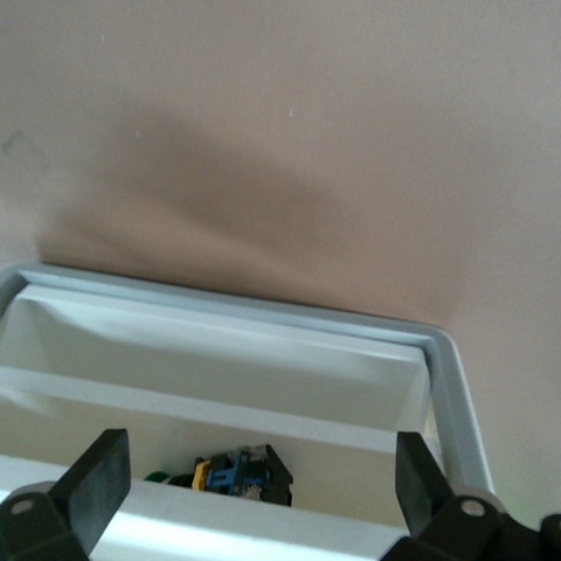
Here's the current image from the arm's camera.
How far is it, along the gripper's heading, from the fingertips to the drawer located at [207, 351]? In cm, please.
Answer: 12.5 centimetres.
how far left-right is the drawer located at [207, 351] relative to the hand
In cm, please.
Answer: 4.3 centimetres left.
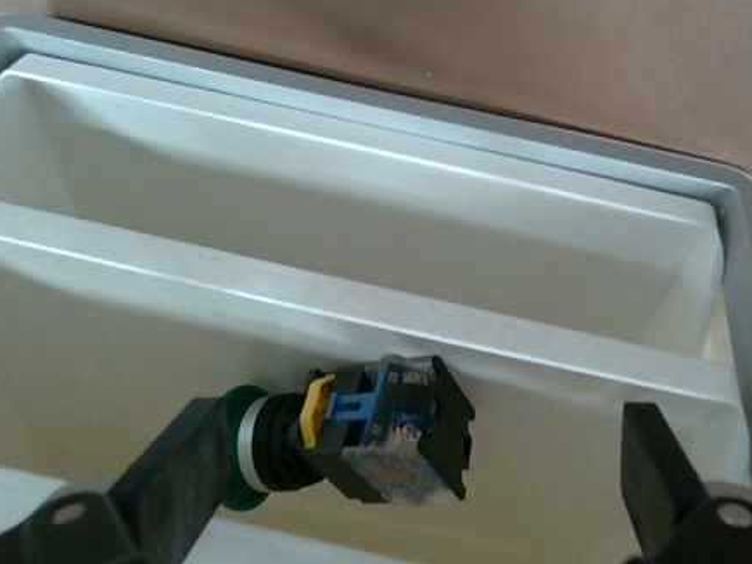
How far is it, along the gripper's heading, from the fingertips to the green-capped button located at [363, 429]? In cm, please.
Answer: 2.4 centimetres.
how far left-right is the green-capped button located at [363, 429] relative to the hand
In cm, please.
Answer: 1.9 centimetres left.
